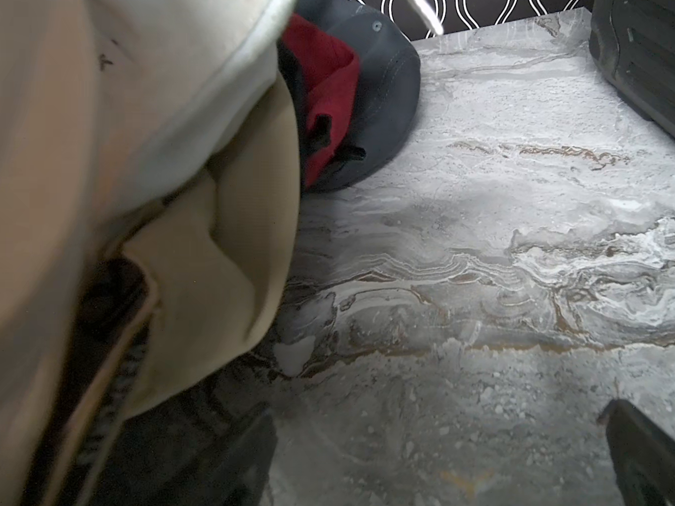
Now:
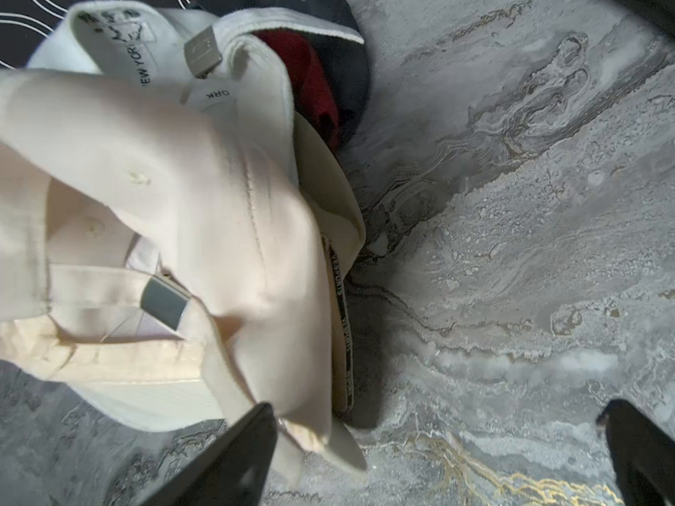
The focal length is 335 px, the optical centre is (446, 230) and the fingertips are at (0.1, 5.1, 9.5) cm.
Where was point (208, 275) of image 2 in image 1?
out of view
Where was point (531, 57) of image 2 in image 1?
[618, 214]
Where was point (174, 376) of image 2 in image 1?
out of view
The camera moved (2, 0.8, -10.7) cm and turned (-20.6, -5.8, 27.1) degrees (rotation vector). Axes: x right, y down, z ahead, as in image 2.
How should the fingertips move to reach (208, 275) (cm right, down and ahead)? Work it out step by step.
Same point in image 1: out of view, so can't triangulate
Depth: about 15.4 cm
Right of the camera = (x - centre x) * depth / focal length = (208 - 446) * 15.4 / 335 = -10.9 cm
Down from the camera = (y - centre y) * depth / focal length = (275 - 230) * 15.4 / 335 = 2.1 cm
Offset = (right, down, depth) - fingertips = (-10.9, 2.1, 15.4) - (0.1, 5.1, 9.5) = (-11.0, -3.0, 5.9) cm
Between the fingers? no
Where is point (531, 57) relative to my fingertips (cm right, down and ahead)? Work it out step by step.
Same point in image 1: (618, 214)
Lens distortion: small
Without the rotation = (618, 214) rotated by (20.6, 5.8, -27.1) degrees = (627, -22)
Parallax in x = 627 - 531 = 96 px
Pixels from centre = 627 - 446 = 181 px
Depth = (focal length * move right - pixels from centre * move ahead) / parallax = (335 * 2 - 181 * (-10.7)) / 96 = (670 - (-1936.7)) / 96 = 2606.7 / 96 = 27.2 cm
Right of the camera: about 6.9 cm
Down from the camera: about -13.1 cm
Offset = (right, down, depth) - fingertips = (6.9, -13.1, 27.2) - (0.1, 5.1, 9.5) = (6.8, -18.2, 17.7) cm
Between the fingers? no
